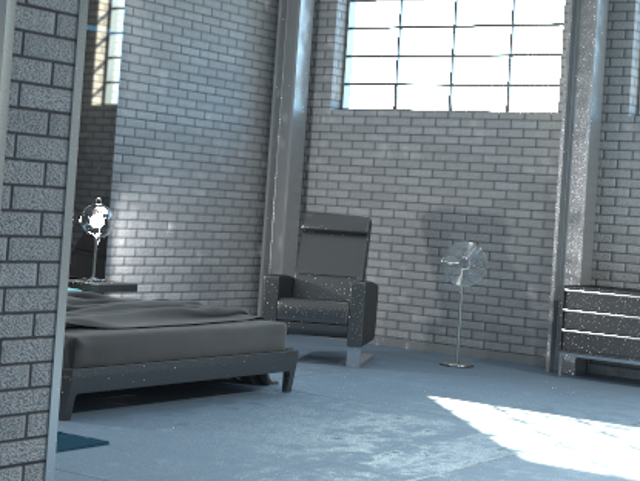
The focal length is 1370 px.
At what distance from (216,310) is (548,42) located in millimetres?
4207

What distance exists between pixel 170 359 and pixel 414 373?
272 cm

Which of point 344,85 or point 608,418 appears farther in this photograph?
point 344,85

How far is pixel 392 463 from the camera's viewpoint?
6.31 metres

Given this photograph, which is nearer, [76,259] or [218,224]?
[76,259]

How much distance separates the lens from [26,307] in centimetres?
392

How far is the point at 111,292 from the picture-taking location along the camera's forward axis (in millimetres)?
9736

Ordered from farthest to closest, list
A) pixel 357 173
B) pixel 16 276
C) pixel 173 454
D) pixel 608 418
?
pixel 357 173 > pixel 608 418 > pixel 173 454 > pixel 16 276

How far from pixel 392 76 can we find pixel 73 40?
808cm

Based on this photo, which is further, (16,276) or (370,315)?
(370,315)

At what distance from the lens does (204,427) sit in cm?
696

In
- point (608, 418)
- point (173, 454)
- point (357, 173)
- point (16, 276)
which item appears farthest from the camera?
point (357, 173)

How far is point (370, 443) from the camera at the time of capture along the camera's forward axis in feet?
22.3

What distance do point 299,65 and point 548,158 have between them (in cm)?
244

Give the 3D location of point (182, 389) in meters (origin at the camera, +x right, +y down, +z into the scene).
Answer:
(-0.82, 0.89, 8.28)

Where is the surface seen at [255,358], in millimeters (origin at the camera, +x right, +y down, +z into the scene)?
(-378, 688, 8079)

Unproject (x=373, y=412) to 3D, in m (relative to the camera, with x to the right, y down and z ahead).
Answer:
(0.31, 0.98, 7.84)

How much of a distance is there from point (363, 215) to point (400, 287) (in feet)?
2.38

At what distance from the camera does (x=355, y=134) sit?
11.9 metres

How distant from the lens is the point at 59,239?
3999 mm

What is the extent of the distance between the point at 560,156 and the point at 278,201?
2.77 metres

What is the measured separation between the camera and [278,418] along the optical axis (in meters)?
7.40

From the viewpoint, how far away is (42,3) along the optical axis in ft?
12.7
